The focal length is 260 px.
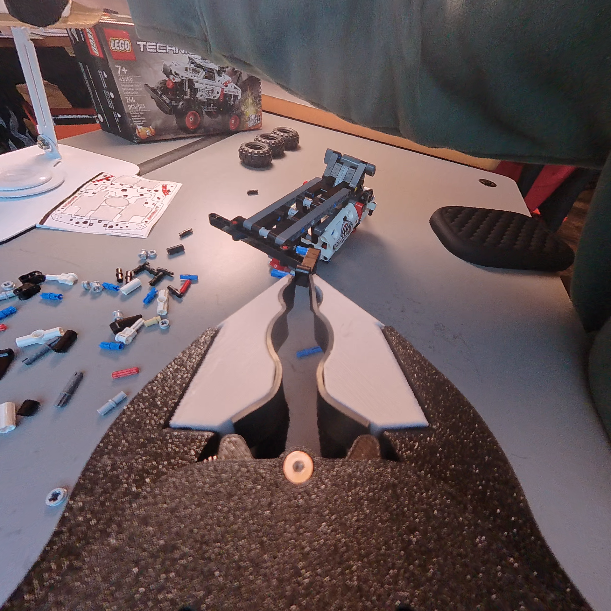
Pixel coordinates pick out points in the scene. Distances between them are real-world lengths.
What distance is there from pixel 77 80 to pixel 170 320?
88.87 inches

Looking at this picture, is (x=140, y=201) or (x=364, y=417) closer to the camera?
(x=364, y=417)

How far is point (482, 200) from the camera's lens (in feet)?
1.53

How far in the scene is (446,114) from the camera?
0.24 meters

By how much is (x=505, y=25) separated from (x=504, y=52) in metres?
0.02

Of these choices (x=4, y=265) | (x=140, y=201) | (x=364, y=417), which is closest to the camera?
(x=364, y=417)

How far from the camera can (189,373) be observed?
0.254ft

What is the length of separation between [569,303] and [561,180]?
2.947 feet

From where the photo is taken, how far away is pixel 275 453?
0.16 m

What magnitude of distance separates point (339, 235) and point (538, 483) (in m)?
0.24

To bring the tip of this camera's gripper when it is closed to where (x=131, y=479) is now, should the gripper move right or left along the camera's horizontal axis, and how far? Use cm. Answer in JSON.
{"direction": "left", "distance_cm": 3.6}

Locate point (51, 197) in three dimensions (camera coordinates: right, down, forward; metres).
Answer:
(-0.294, -0.125, 0.297)

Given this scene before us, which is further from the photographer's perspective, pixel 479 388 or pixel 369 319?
pixel 479 388

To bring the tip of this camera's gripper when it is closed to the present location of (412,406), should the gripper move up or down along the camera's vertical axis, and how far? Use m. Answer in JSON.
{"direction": "down", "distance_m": 0.042}

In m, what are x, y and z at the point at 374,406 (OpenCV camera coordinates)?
(0.019, 0.027, 0.069)

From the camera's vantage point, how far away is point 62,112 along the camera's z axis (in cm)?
159.9

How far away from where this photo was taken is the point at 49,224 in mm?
268

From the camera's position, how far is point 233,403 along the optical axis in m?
0.07

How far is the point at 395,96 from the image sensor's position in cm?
24.5

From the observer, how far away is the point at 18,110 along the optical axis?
145.0 cm

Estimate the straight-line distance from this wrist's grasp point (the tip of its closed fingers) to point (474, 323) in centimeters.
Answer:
20.4

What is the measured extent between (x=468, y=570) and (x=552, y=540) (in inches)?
7.41

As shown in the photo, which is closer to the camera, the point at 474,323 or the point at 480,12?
the point at 480,12

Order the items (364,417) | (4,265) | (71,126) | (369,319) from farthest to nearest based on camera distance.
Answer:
(71,126)
(4,265)
(369,319)
(364,417)

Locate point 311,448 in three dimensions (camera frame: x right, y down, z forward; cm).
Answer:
(0.4, 9.3, 16.6)

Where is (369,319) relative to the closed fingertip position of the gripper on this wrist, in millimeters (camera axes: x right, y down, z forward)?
(25, 20, -52)

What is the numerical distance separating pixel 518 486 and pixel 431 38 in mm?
296
